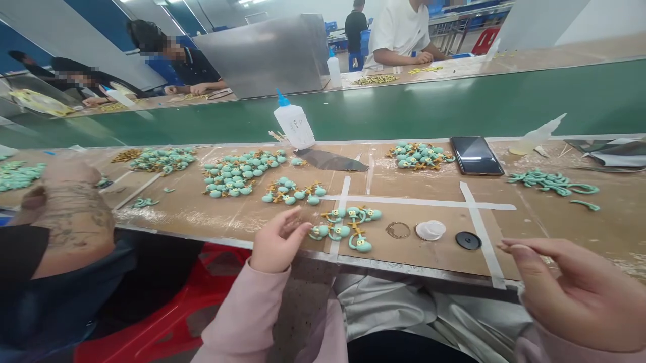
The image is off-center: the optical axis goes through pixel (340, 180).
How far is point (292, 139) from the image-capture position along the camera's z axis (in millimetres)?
473

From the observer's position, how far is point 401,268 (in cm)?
25.7

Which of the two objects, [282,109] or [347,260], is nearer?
[347,260]

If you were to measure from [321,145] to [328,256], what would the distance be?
41.2 cm

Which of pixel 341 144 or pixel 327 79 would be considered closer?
pixel 341 144

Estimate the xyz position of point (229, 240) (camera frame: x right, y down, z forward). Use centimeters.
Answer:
(-24.2, 17.3, 34.9)

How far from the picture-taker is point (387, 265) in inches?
10.38

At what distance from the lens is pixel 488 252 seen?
0.25m

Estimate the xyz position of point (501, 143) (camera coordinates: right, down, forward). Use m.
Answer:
(0.412, -0.126, 0.405)

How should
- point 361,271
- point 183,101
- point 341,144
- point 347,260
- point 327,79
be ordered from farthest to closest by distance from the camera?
point 183,101 → point 327,79 → point 341,144 → point 361,271 → point 347,260

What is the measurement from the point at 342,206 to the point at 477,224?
246 millimetres

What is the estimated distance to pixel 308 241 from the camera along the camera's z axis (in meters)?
0.31

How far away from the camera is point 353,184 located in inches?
15.44

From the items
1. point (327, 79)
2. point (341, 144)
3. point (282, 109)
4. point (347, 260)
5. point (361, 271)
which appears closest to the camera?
point (347, 260)

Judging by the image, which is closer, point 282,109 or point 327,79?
point 282,109

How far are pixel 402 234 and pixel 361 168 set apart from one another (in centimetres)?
22.4

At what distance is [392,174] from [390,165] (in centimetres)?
3.8

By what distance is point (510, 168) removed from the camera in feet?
1.17

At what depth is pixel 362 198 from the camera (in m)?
0.35

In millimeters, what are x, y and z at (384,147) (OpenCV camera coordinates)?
(131, -130, 465)

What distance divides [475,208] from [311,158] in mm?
417

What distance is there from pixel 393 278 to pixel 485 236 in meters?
0.21

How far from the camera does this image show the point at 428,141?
45.0cm
